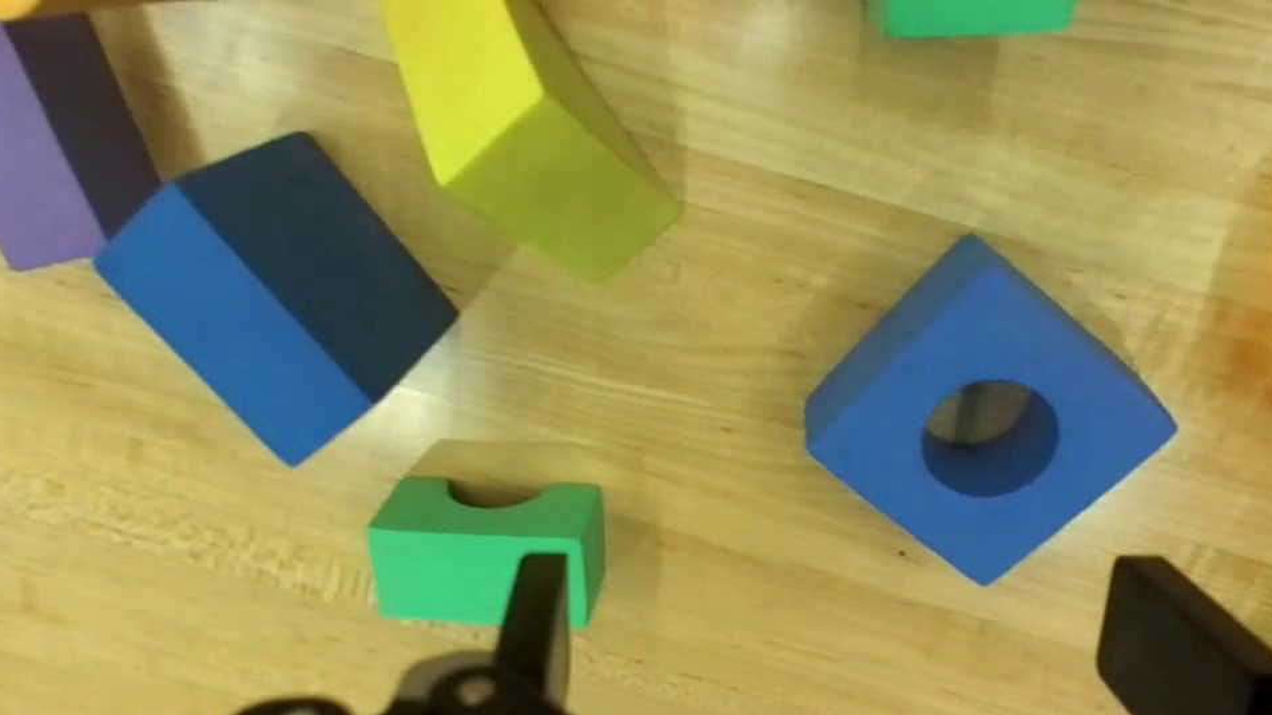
To head to the large blue block at column 985, row 496, should the big purple block at column 11, row 82 move down or up in the image? Answer: down
If the large blue block at column 985, row 496 were picked up and set down at the big purple block at column 11, row 82, which way would it have moved across the image: left or right? Answer: left
To reach the yellow block at column 533, row 155, which way would the big purple block at column 11, row 82 need to slide across the image, right or left? Answer: right
Given the large blue block at column 985, row 496, is the yellow block at column 533, row 155 down or up from it in the picture? Answer: up
Is the large blue block at column 985, row 496 narrow enough for a parallel gripper with a 2.1 inches stroke? Answer: no
